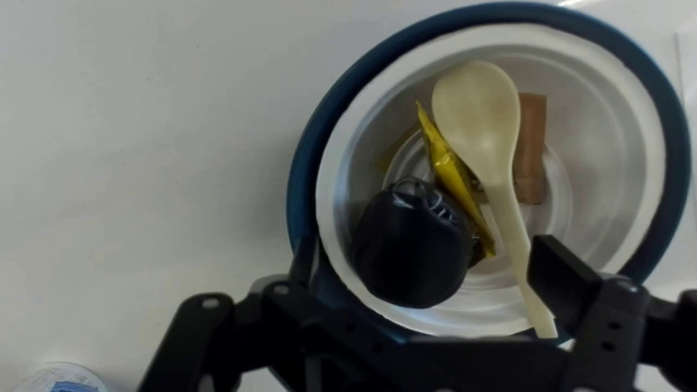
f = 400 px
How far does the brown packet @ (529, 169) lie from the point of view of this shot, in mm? Its depth is about 192 millimeters.
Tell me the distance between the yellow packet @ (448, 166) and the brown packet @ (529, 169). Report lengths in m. It comes to 0.04 meters.
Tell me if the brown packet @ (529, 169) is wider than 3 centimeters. no
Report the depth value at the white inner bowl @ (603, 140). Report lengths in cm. 18 centimeters or so.
